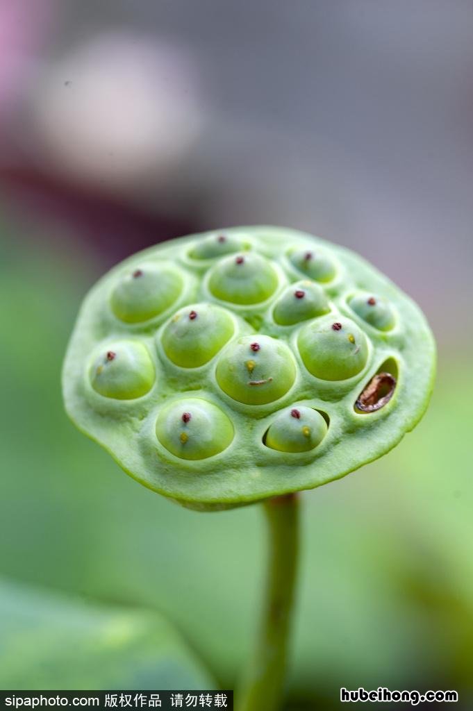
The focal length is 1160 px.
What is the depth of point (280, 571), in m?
0.332
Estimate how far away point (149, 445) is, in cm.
27.4
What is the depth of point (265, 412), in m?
0.273
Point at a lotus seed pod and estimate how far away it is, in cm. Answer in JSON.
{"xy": [247, 365], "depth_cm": 26.9}
